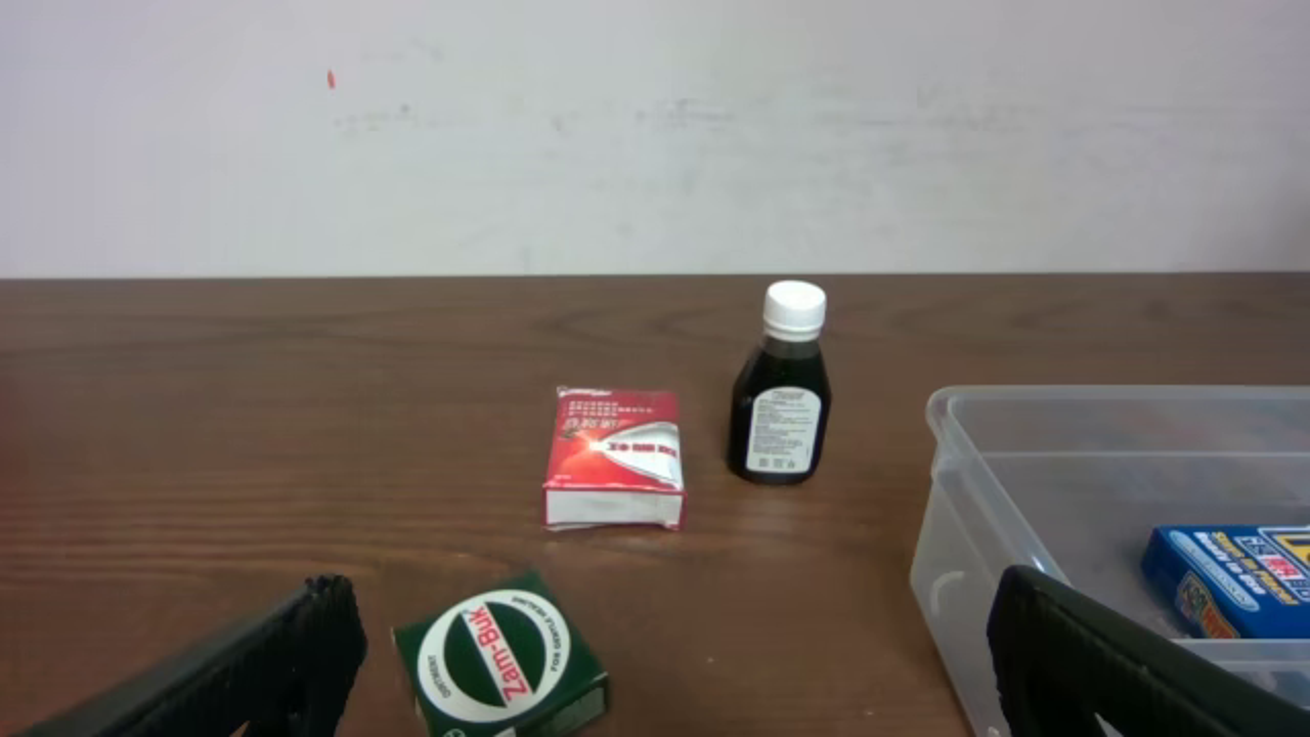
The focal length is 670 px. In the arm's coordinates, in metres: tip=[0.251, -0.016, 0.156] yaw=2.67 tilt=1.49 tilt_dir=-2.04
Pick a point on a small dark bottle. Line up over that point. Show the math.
Small dark bottle: at (780, 389)
Where the gripper would land: below the picture
Offset right in the picture: about 0.065 m
Offset up in the picture: about 0.224 m
Picture right, in the arm's axes = (cos(yaw), sin(yaw)) = (cos(2.67), sin(2.67)) = (-0.891, 0.454)
Picture up, in the arm's axes = (-sin(yaw), cos(yaw)) = (-0.454, -0.891)
Move = offset right * picture right + offset up * picture up = 0.065 * (-0.891, 0.454) + 0.224 * (-0.454, -0.891) = (-0.160, -0.170) m
New position = tip + move = (0.251, -0.016) + (-0.160, -0.170) = (0.091, -0.186) m
Distance to move = sqrt((-0.160)^2 + (-0.170)^2) = 0.233 m
Already lined up (within 0.02 m)? 0.233 >= 0.02, so no
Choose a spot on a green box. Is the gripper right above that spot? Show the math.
Green box: at (502, 666)
Where the gripper would land: below the picture
Offset right in the picture: about -0.050 m
Offset up in the picture: about 0.088 m
Picture right, in the arm's axes = (cos(yaw), sin(yaw)) = (cos(2.67), sin(2.67)) = (-0.891, 0.454)
Picture up, in the arm's axes = (-sin(yaw), cos(yaw)) = (-0.454, -0.891)
Move = offset right * picture right + offset up * picture up = -0.050 * (-0.891, 0.454) + 0.088 * (-0.454, -0.891) = (0.005, -0.101) m
New position = tip + move = (0.251, -0.016) + (0.005, -0.101) = (0.256, -0.117) m
Distance to move = sqrt(0.005^2 + (-0.101)^2) = 0.101 m
Lined up (within 0.02 m)? 0.101 >= 0.02, so no
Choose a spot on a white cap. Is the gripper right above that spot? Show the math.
White cap: at (793, 297)
Where the gripper would land: below the picture
Offset right in the picture: about 0.067 m
Offset up in the picture: about 0.235 m
Picture right, in the arm's axes = (cos(yaw), sin(yaw)) = (cos(2.67), sin(2.67)) = (-0.891, 0.454)
Picture up, in the arm's axes = (-sin(yaw), cos(yaw)) = (-0.454, -0.891)
Move = offset right * picture right + offset up * picture up = 0.067 * (-0.891, 0.454) + 0.235 * (-0.454, -0.891) = (-0.166, -0.179) m
New position = tip + move = (0.251, -0.016) + (-0.166, -0.179) = (0.085, -0.195) m
Distance to move = sqrt((-0.166)^2 + (-0.179)^2) = 0.244 m
Lined up (within 0.02 m)? 0.244 >= 0.02, so no
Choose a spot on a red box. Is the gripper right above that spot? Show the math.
Red box: at (617, 449)
Where the gripper would land: below the picture
Offset right in the picture: about -0.016 m
Offset up in the picture: about 0.211 m
Picture right, in the arm's axes = (cos(yaw), sin(yaw)) = (cos(2.67), sin(2.67)) = (-0.891, 0.454)
Picture up, in the arm's axes = (-sin(yaw), cos(yaw)) = (-0.454, -0.891)
Move = offset right * picture right + offset up * picture up = -0.016 * (-0.891, 0.454) + 0.211 * (-0.454, -0.891) = (-0.082, -0.195) m
New position = tip + move = (0.251, -0.016) + (-0.082, -0.195) = (0.169, -0.211) m
Distance to move = sqrt((-0.082)^2 + (-0.195)^2) = 0.212 m
Lined up (within 0.02 m)? 0.212 >= 0.02, so no
